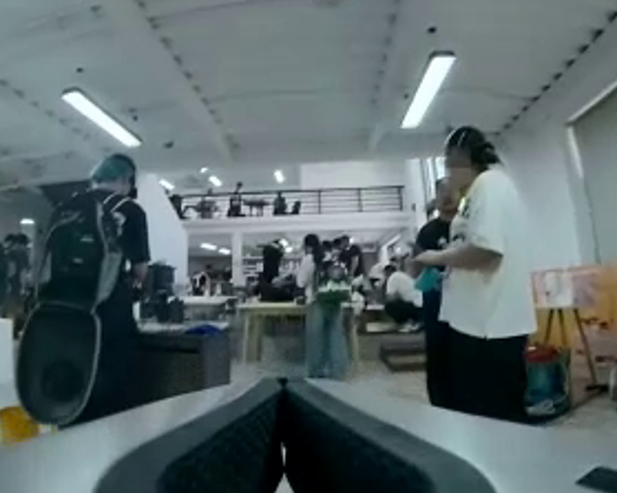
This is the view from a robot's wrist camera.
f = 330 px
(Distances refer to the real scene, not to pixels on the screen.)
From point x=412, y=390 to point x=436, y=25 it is 10 feet.
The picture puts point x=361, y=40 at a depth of 8 feet.
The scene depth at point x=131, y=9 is 6 feet.
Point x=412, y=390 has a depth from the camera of 9 feet.
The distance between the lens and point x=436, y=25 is 7 feet.
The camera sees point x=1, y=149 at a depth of 11 feet.
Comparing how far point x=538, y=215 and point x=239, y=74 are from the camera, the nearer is point x=239, y=74.
